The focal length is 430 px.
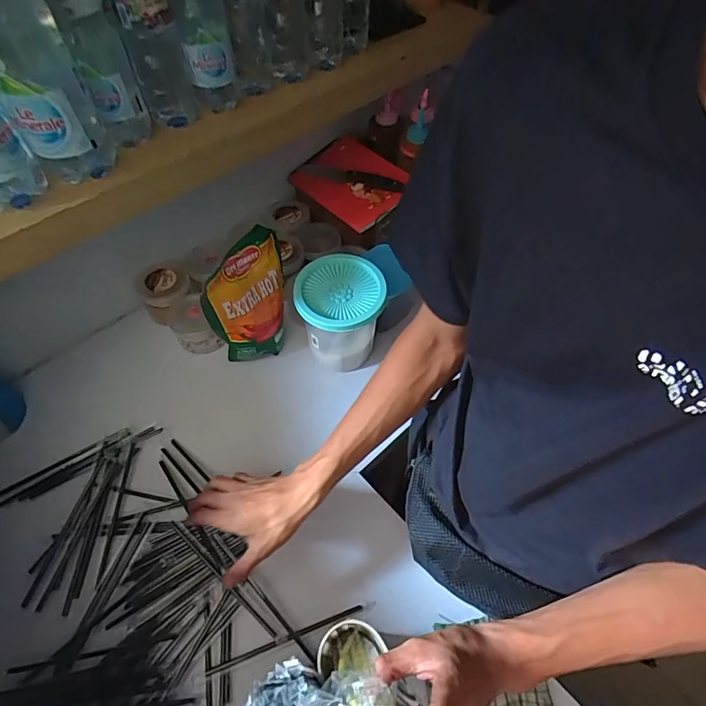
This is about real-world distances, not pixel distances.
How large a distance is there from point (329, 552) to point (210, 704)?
203mm

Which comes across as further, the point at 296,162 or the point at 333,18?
the point at 296,162

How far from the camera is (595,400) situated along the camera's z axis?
0.923 ft

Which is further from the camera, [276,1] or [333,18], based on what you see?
[333,18]

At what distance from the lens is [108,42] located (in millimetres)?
460

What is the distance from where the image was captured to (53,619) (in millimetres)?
527

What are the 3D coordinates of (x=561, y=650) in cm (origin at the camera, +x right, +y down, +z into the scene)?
(17.1, 24.3, 35.2)

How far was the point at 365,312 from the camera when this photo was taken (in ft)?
1.99

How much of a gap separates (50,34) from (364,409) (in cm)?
50.3

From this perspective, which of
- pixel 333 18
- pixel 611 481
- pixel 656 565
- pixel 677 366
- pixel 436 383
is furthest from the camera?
pixel 333 18

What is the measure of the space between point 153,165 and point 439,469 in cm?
51.3

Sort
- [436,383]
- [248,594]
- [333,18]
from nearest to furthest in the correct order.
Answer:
[436,383]
[248,594]
[333,18]

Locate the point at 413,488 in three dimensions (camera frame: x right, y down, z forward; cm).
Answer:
(7.0, 15.9, 50.4)

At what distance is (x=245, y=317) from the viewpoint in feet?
2.06

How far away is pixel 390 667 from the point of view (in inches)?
13.54

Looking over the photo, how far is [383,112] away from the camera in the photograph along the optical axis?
79.4cm

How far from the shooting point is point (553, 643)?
1.160ft

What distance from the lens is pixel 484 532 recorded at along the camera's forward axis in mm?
446

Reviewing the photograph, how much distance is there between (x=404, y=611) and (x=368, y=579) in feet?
0.19

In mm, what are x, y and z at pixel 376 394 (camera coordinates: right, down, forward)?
(27, 47, 485)

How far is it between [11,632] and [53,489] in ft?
0.56

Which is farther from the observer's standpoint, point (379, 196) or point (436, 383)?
point (379, 196)

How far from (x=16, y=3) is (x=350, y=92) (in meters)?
0.43
